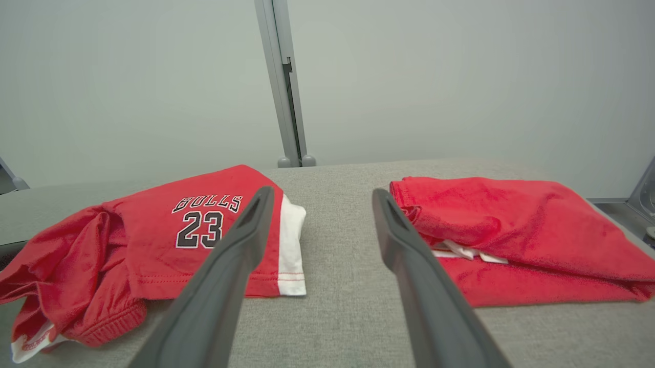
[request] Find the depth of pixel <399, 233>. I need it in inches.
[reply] 3.2 in
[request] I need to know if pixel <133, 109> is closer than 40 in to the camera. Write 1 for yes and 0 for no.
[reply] 1
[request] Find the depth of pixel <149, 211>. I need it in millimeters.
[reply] 213 mm
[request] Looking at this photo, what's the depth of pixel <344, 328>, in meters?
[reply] 0.184 m
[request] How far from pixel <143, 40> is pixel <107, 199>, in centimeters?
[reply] 41.0 cm
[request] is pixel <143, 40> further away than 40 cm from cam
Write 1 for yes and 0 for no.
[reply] 1
